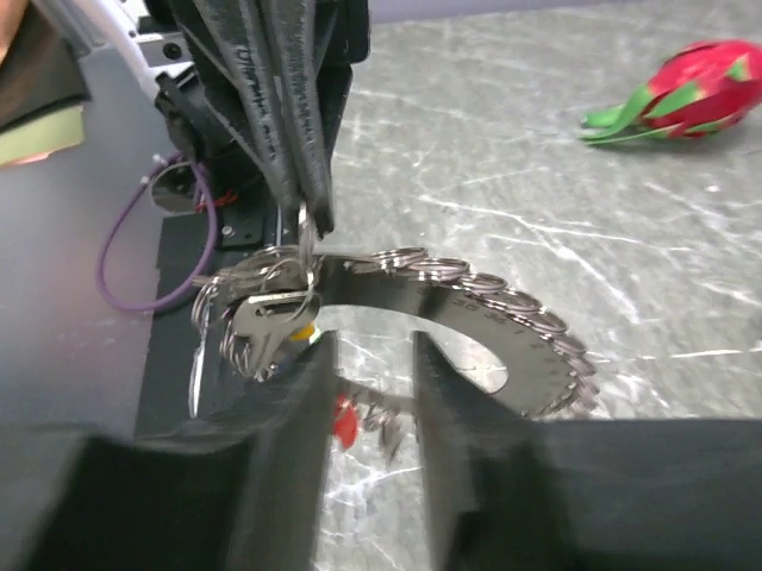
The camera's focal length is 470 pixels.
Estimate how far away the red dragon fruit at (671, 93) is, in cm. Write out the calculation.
Real size: about 8.2 cm
Edges: (669, 58), (675, 136)
Apparent size = sqrt((675 - 669)^2 + (136 - 58)^2) = 78 px
Distance from the camera = focal length * real size / apparent size = 470 * 8.2 / 78 = 49.4 cm
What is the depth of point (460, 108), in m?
0.57
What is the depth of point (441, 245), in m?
0.49
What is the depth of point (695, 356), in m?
0.42
